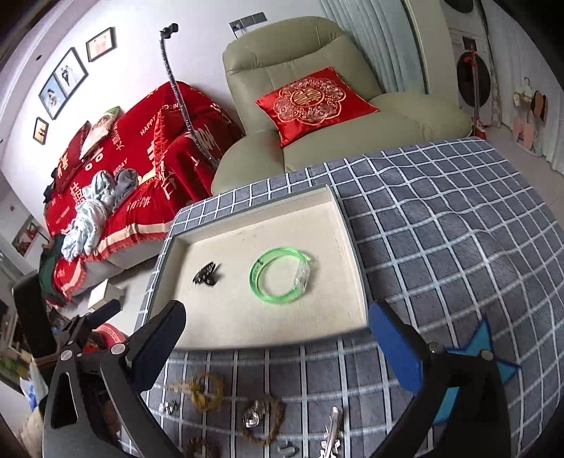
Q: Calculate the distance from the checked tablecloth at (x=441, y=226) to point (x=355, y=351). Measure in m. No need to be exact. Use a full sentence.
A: Between the checked tablecloth at (x=441, y=226) and point (x=355, y=351), the distance is 0.19 m.
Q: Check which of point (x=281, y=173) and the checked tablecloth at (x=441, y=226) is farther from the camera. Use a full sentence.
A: Of point (x=281, y=173) and the checked tablecloth at (x=441, y=226), the camera is farther from point (x=281, y=173).
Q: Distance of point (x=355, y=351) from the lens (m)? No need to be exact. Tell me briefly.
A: The z-distance from the camera to point (x=355, y=351) is 0.18 m.
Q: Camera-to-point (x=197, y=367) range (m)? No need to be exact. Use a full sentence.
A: Seen from the camera, point (x=197, y=367) lies at a depth of 0.23 m.
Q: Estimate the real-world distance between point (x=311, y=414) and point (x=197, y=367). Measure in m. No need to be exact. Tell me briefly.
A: The straight-line distance between point (x=311, y=414) and point (x=197, y=367) is 0.15 m.
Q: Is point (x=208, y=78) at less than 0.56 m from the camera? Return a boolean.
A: False
